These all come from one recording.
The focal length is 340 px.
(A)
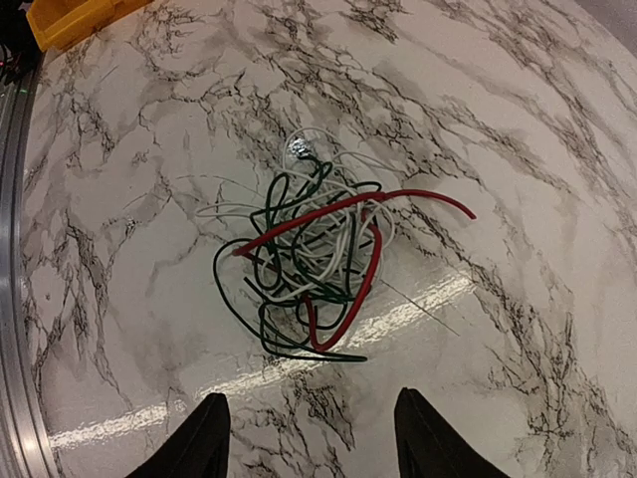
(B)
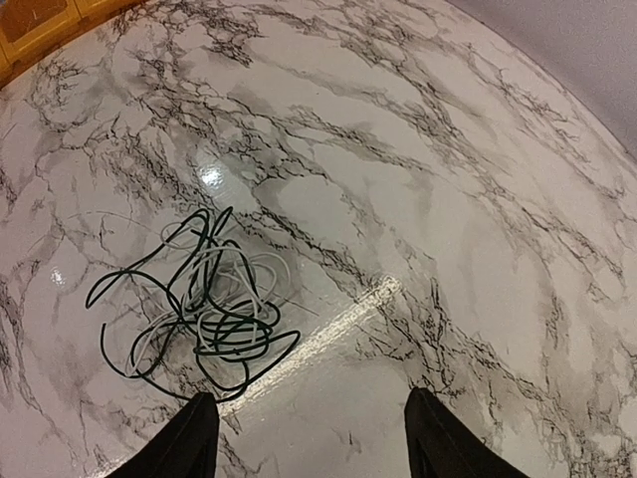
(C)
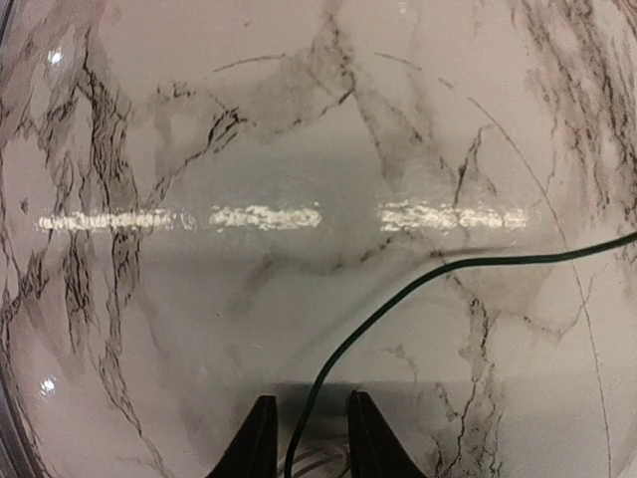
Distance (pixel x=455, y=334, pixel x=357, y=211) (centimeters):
4.5
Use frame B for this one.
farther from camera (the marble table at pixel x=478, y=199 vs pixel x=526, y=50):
pixel x=526, y=50
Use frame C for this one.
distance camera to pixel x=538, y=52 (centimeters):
8.2
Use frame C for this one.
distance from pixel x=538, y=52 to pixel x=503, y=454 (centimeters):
13.5
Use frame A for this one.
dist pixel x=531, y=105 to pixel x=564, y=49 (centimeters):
12.2
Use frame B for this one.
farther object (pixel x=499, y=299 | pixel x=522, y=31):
pixel x=522, y=31
